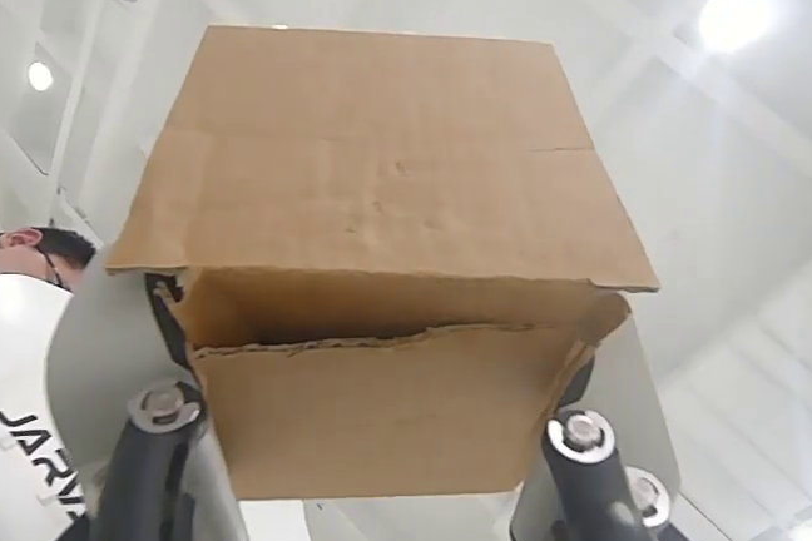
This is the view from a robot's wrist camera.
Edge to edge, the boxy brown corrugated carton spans 3 inches.
